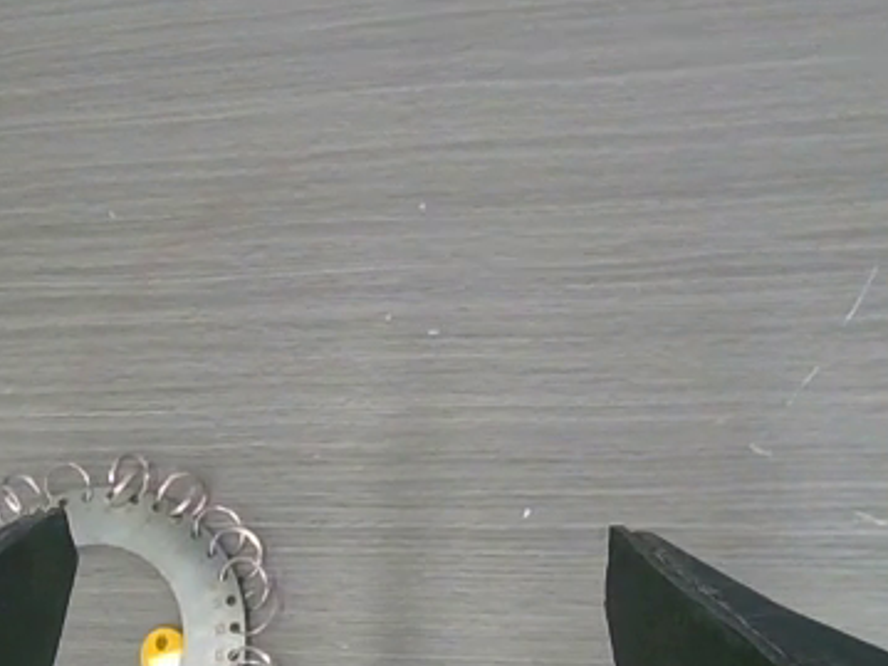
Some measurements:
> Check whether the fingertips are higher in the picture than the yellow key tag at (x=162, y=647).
yes
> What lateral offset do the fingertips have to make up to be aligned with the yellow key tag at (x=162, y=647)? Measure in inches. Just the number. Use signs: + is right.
-3.0
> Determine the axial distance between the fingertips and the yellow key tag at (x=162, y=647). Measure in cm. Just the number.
10.8
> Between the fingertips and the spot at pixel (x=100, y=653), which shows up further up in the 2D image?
the fingertips
